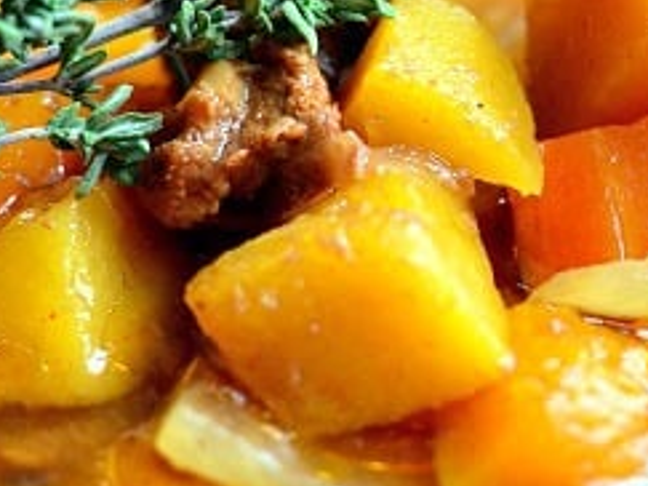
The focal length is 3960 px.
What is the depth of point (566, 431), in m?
0.288
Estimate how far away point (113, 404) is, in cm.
30.2
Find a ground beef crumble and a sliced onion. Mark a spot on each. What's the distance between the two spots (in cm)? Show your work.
Ground beef crumble: pixel (249, 142), depth ~ 30.1 cm
Sliced onion: pixel (300, 473), depth ~ 28.9 cm
Difference across the image ~ 2.5 cm
Depth difference = 30.1 - 28.9 = 1.2 cm
Total distance = sqrt(difference across the image**2 + depth difference**2) = sqrt(2.5**2 + 1.2**2) = 2.8 cm
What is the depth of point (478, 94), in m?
0.310
